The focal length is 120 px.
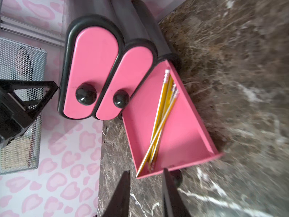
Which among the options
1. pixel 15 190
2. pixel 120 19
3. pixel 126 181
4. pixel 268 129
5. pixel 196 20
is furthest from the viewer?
pixel 15 190

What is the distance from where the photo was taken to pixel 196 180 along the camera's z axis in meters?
0.201

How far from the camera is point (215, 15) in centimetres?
19.4

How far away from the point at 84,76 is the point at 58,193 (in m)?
0.574

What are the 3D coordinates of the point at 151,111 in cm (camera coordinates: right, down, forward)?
(1.4, 0.6, 27.7)

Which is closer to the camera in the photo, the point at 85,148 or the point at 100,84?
the point at 100,84

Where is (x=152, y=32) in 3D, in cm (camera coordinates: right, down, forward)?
(1.4, -12.9, 22.3)

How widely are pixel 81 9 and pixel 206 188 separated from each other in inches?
10.75

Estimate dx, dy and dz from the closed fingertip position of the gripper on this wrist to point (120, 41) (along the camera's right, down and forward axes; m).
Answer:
(-0.029, -0.127, 0.051)

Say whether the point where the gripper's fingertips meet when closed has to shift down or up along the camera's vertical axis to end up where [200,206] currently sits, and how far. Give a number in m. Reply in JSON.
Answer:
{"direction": "down", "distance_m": 0.091}

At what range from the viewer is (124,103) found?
0.216 metres

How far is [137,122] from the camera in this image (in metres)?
0.311

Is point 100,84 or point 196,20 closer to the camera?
point 100,84

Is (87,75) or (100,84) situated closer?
(87,75)

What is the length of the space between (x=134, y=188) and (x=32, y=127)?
1.130 feet

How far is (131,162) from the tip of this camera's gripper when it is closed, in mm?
277

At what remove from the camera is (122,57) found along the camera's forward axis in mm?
163

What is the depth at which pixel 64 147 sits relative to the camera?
1.648 feet

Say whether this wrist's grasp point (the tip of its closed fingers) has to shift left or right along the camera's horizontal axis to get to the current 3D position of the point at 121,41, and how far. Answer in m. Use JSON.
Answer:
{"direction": "left", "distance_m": 0.028}

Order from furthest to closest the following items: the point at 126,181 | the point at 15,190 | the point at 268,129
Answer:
1. the point at 15,190
2. the point at 268,129
3. the point at 126,181

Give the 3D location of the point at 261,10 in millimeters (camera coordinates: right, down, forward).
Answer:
(139, -108, 153)

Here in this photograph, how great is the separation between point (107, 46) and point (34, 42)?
467 millimetres

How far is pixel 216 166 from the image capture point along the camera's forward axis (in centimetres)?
18.0

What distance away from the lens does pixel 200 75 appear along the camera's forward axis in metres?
0.207

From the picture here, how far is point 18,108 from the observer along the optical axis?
15.0cm

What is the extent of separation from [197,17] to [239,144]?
19.9 centimetres

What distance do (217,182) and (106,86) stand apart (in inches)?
8.35
